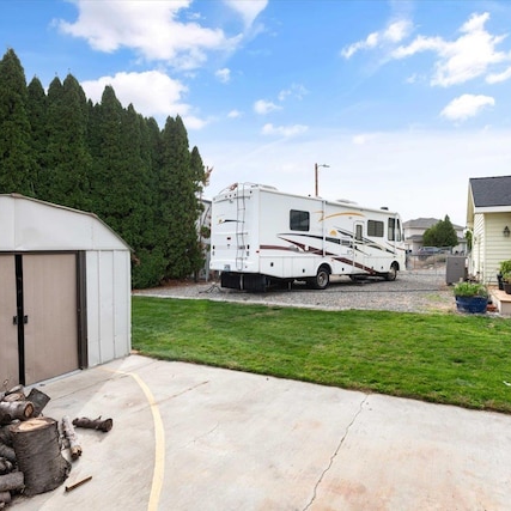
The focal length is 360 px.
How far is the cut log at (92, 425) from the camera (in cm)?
335.7
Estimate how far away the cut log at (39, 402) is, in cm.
343.6
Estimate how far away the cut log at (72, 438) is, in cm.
305.8
